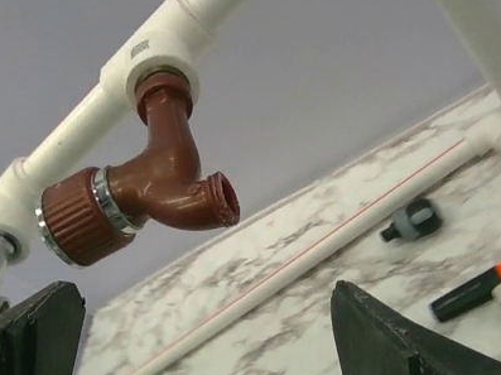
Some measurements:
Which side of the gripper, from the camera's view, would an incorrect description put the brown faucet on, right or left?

right

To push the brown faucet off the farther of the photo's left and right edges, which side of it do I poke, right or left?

left

